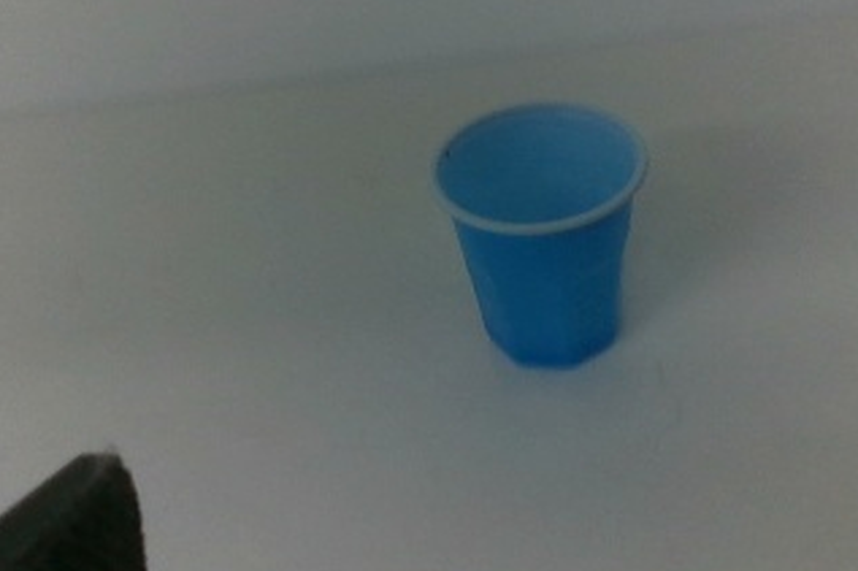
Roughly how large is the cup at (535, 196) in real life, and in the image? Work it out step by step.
Real span ~ 8.9 cm
Opposite edges: (509, 353), (552, 102)
Apparent span = sqrt((552 - 509)**2 + (353 - 102)**2) = 255 px
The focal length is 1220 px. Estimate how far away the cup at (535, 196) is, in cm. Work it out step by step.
Depth = focal length * real span / apparent span = 1220 * 8.9 / 255 = 42.6 cm
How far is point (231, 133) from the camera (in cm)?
58.6
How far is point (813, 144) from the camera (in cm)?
51.8
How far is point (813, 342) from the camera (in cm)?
42.4
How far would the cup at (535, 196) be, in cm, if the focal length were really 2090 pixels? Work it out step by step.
Depth = focal length * real span / apparent span = 2090 * 8.9 / 255 = 72.9 cm
